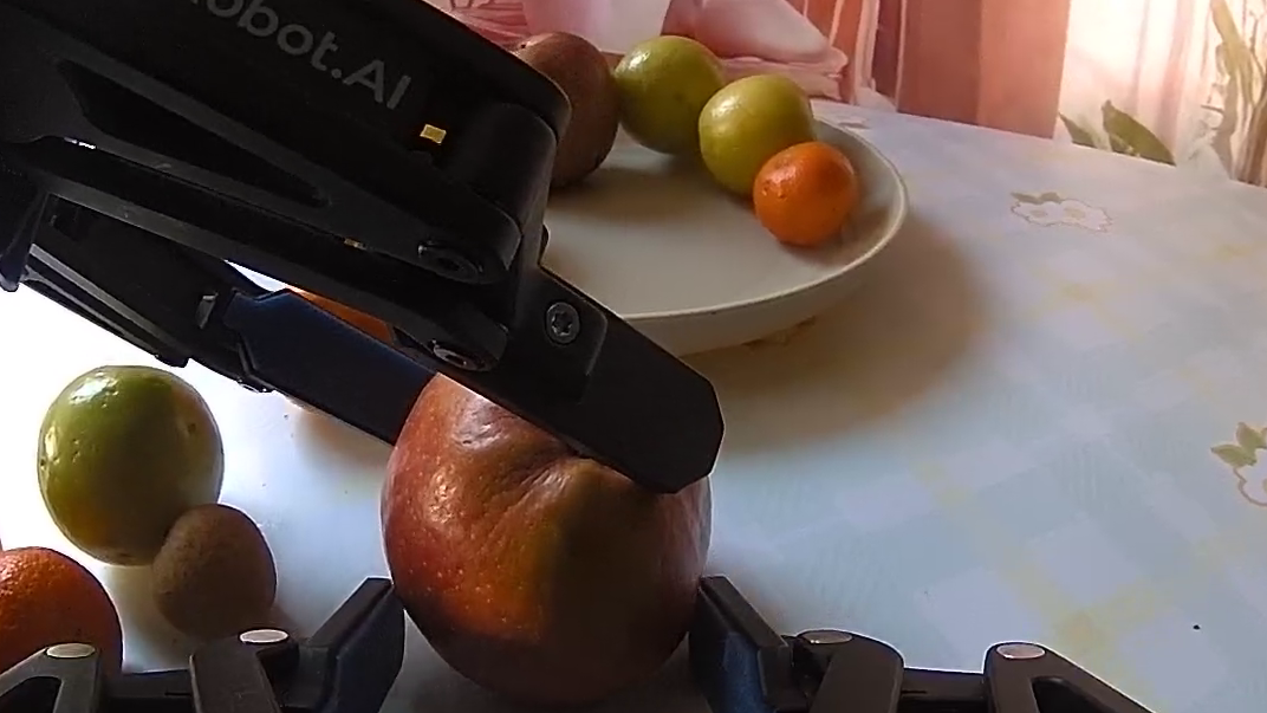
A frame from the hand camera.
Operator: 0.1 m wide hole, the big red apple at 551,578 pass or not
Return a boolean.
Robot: True
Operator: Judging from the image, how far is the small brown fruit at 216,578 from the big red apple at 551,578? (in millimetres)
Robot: 87 mm.
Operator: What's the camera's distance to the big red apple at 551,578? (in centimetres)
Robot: 11.1 cm.
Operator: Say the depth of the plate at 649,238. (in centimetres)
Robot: 29.9 cm.
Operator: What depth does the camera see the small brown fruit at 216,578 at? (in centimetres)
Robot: 16.5 cm.
